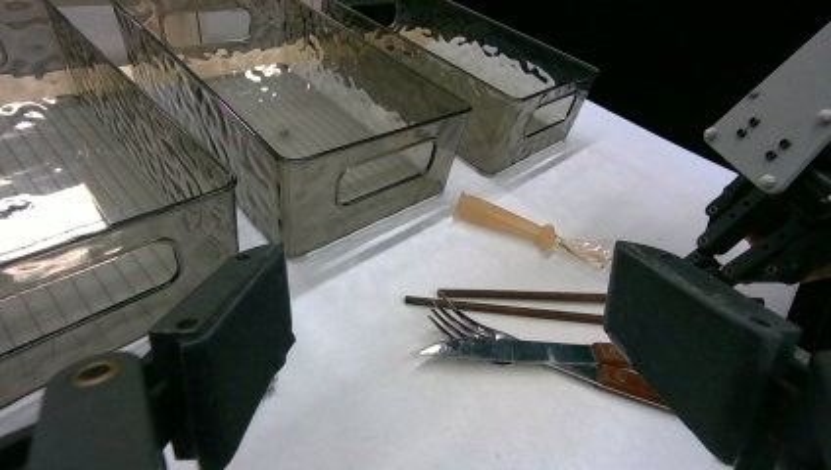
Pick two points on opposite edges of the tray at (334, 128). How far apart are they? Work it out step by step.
Actual size ≈ 26.6 cm
Edges: (121, 21), (416, 203)
Size in the image = √((416 − 121)² + (203 − 21)²) = 347 px
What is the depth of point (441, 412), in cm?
21.5
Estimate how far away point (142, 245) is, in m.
0.178
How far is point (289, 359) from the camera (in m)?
0.221
